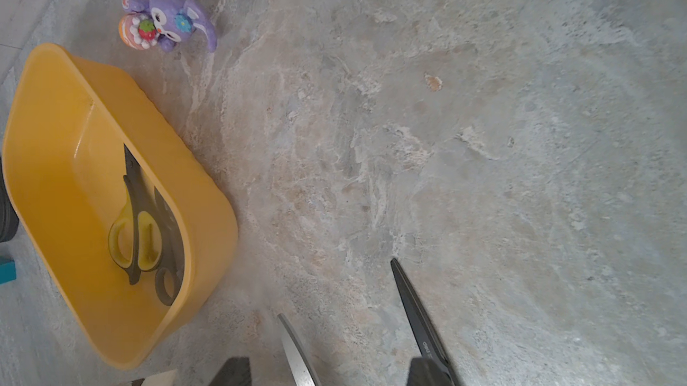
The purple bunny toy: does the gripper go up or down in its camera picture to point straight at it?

Up from the camera's view.

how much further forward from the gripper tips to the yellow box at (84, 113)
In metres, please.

0.287 m forward.

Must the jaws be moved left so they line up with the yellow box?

Yes

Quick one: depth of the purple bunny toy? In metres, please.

It's about 0.274 m away.

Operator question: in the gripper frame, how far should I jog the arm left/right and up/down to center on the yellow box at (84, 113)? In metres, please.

It's 0.253 m left and 0.028 m down in the gripper's frame.

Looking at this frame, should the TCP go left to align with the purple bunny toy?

Yes

